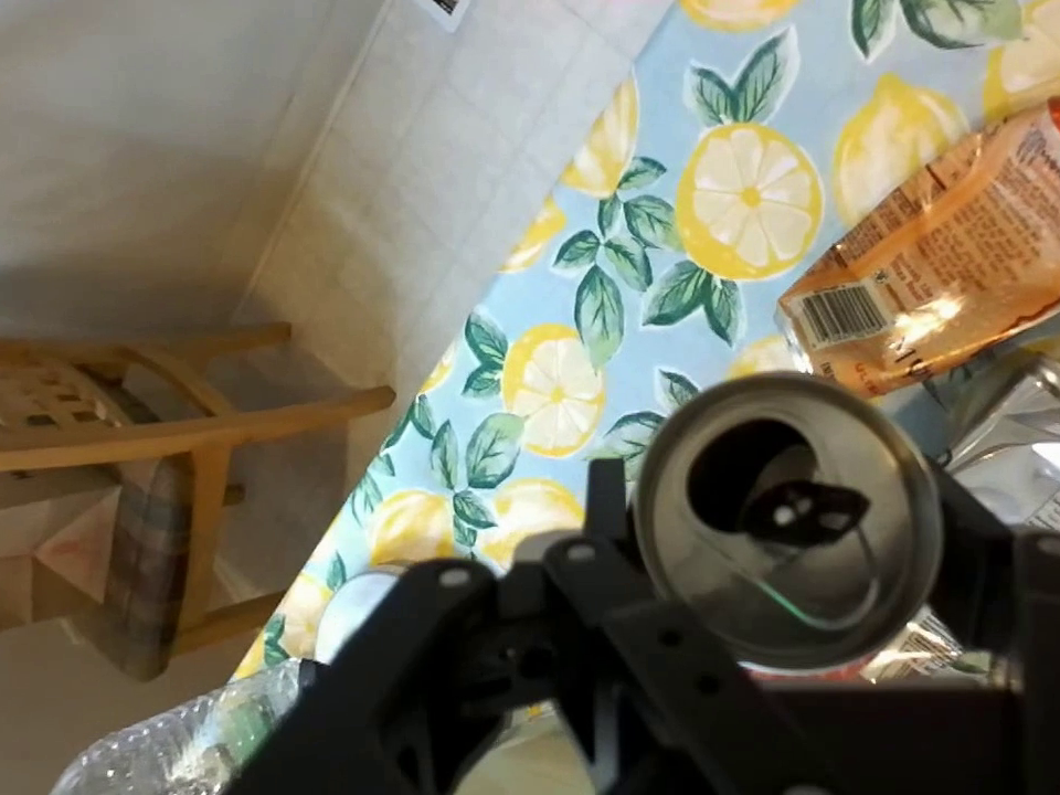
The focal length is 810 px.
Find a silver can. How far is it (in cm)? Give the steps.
Location: (802, 603)
Edge pixels: (670, 418), (909, 620)
Size in pixels = √((909 - 670)² + (620 - 418)²) = 313 px
Real size ≈ 5.1 cm
Depth = focal length × real size / size in pixels = 810 × 5.1 / 313 = 13.2 cm
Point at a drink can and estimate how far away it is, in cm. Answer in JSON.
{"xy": [1007, 230], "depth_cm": 31.3}
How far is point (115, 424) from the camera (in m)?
1.162
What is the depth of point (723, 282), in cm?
40.7
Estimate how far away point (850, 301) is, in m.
0.338
